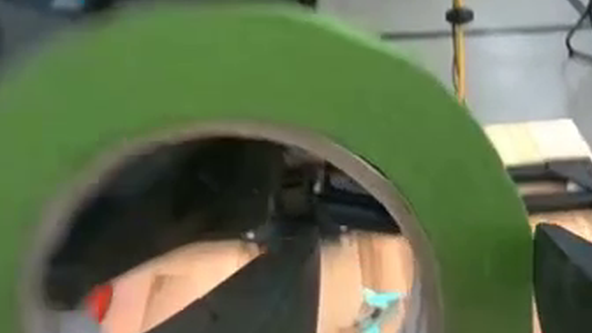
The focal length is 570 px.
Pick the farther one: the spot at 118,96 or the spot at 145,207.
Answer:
The spot at 145,207.
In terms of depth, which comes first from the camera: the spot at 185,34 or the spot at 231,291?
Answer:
The spot at 231,291.
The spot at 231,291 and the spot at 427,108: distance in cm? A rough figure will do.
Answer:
5 centimeters.
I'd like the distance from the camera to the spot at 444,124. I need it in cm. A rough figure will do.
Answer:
10 centimeters.
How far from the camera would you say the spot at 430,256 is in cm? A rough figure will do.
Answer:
11 centimeters.
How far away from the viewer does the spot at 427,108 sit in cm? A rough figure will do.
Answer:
10 centimeters.
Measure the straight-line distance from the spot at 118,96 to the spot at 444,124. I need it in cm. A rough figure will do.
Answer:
6 centimeters.
